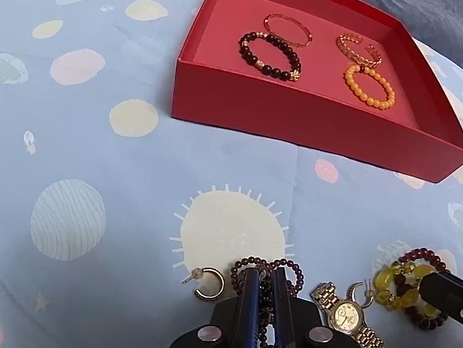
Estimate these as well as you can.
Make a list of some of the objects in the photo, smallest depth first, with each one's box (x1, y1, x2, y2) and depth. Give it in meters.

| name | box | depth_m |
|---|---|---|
| black bead bracelet | [239, 32, 302, 81] | 0.241 |
| gold bracelet | [336, 33, 382, 68] | 0.303 |

